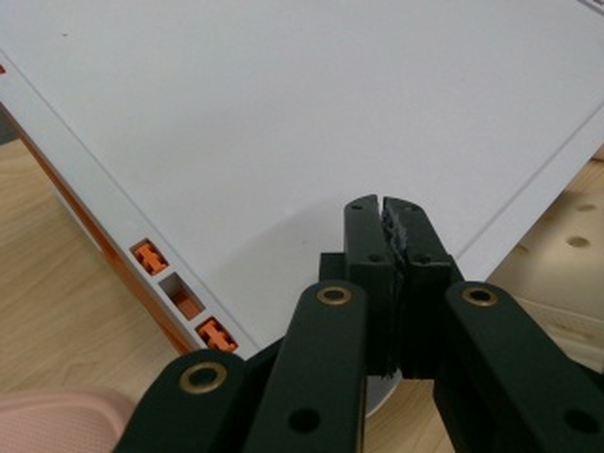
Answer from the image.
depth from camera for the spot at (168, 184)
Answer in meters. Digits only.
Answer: 0.108
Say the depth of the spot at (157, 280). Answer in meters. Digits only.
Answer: 0.089
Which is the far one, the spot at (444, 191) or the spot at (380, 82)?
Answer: spot at (380, 82)
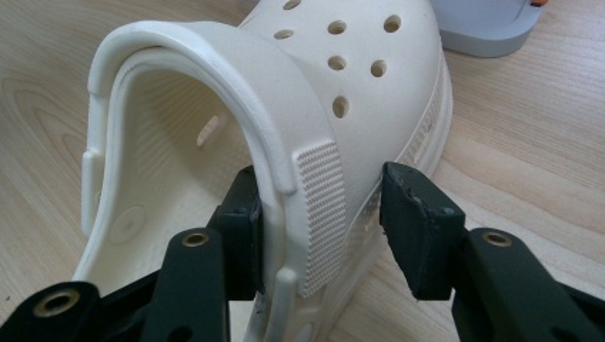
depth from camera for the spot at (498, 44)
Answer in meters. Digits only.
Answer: 0.166
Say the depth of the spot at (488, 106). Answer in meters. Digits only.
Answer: 0.162
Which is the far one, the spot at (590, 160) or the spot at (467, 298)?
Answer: spot at (590, 160)
